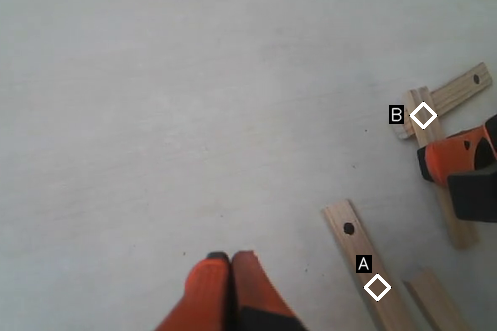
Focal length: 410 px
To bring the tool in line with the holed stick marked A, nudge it right.
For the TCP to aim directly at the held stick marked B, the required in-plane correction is fourteen centimetres to the right and zero centimetres up.
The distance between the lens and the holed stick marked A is twenty-six centimetres.
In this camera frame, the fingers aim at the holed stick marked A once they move down.
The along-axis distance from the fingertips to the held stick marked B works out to twenty centimetres.
